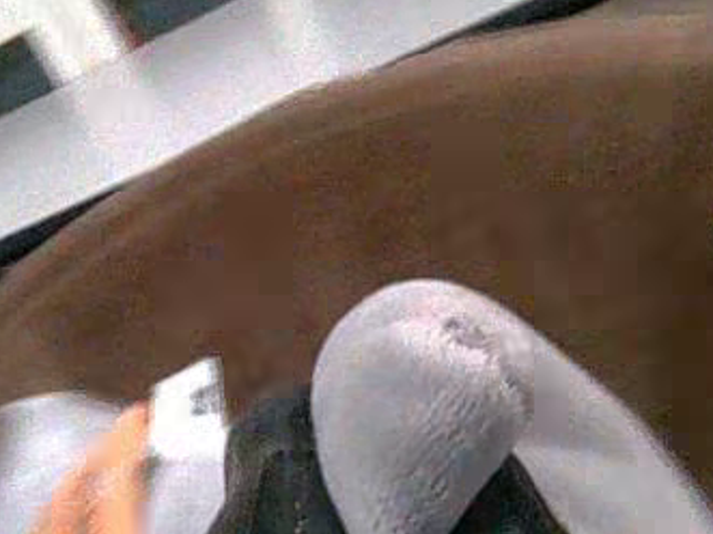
> Which one's nearer, the spot at column 272, row 11 or the spot at column 388, row 317? Reply in plain English.
Weighing the spot at column 272, row 11 against the spot at column 388, row 317 for camera distance, the nearer is the spot at column 388, row 317.
> Quick sanity check: the spot at column 617, row 423 more than 8 cm out from the camera? Reply YES or NO.
YES.
> In this picture, how far from the camera is the spot at column 296, row 29? Reply in plain English.
The camera sees the spot at column 296, row 29 at a depth of 92.7 cm.
> What's the depth to the spot at column 63, row 65? Reply in plain English.
The estimated depth of the spot at column 63, row 65 from the camera is 132.0 cm.
> Guess how far the spot at column 110, row 57 is from the lens. Reply in plain English.
The image puts the spot at column 110, row 57 at a depth of 131.5 cm.
> What's the depth of the spot at column 169, row 410 in this frame? Reply in plain English.
In this image, the depth of the spot at column 169, row 410 is roughly 15.7 cm.
